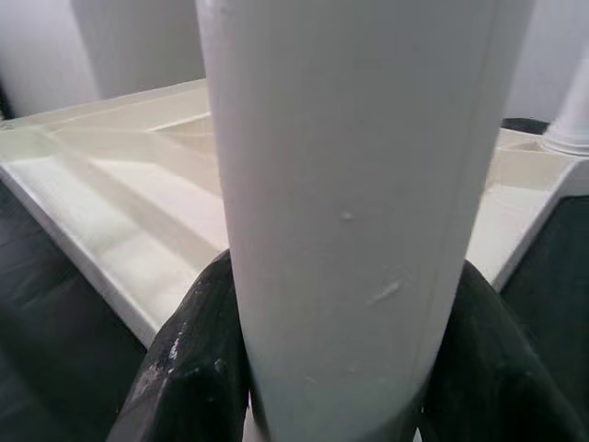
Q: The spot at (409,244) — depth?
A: Roughly 52 millimetres
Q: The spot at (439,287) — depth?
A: Roughly 56 millimetres
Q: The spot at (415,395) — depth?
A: Roughly 63 millimetres
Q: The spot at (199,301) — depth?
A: Roughly 65 millimetres
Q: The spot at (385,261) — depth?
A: Roughly 52 millimetres
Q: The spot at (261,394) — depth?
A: Roughly 66 millimetres
